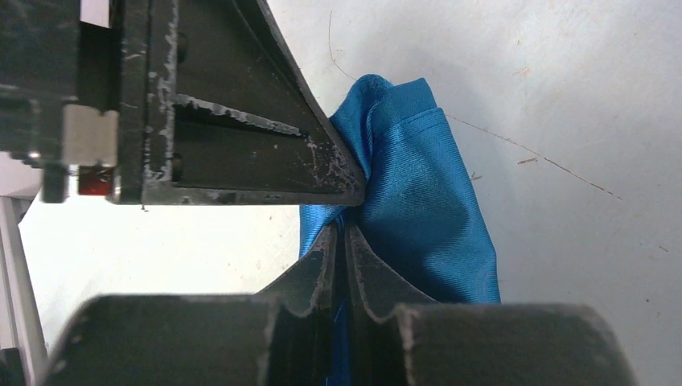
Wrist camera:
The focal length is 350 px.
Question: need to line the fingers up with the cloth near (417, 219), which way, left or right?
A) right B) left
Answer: A

